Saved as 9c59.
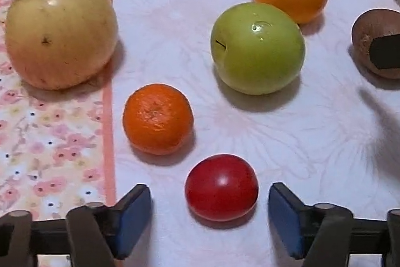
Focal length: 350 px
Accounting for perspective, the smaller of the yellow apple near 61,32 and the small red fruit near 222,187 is the small red fruit.
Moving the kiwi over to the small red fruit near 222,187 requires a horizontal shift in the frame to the left.
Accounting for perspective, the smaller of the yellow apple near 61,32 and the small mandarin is the small mandarin.
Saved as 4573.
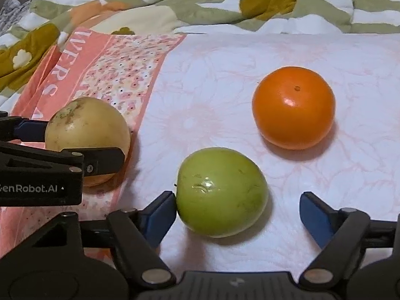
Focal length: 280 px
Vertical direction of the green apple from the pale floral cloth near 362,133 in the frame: down
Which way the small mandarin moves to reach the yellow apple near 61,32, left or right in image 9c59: left.
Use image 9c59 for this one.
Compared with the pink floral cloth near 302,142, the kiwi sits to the right in the photo.
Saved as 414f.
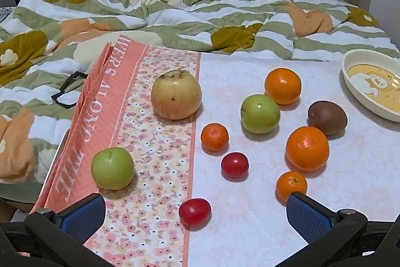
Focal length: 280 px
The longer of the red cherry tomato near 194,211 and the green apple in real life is the green apple.
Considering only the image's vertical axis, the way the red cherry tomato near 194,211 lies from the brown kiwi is down.
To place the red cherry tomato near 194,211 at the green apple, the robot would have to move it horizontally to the right in the image.
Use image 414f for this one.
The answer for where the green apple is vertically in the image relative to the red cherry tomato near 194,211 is up.
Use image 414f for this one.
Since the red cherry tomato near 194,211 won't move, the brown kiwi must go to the left in the image to meet it.
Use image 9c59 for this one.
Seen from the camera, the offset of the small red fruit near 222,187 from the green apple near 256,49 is 1.9 cm to the left, 6.5 cm down and 3.0 cm back.
